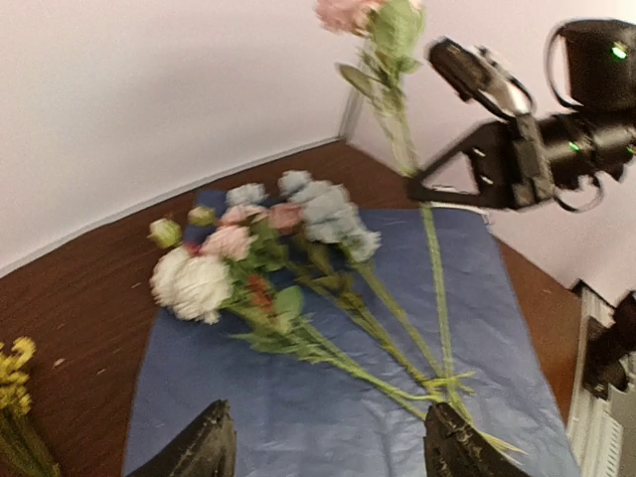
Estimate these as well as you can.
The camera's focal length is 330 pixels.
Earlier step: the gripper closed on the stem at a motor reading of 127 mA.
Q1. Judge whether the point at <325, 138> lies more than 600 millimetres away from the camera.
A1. Yep.

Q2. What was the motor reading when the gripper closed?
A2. It was 127 mA.

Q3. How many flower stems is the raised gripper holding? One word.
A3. One

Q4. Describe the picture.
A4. A black robot arm holds a pink flower by its stem over a blue sheet on a brown table, where more flowers are laid out.

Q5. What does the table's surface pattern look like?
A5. The brown surface has a dark wood-grain look.

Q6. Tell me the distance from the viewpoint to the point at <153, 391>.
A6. 285 millimetres.

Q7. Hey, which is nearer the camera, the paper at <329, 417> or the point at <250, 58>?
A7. The paper at <329, 417>.

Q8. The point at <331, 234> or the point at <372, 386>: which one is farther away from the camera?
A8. The point at <331, 234>.

